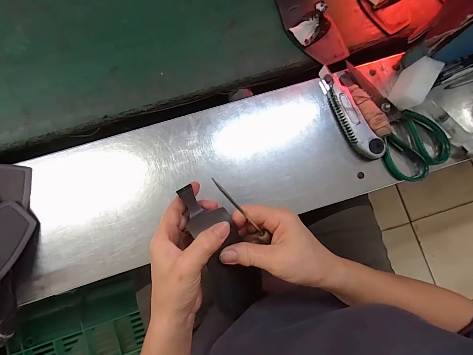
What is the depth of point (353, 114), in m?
0.39
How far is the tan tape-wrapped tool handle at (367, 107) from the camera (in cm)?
39.6
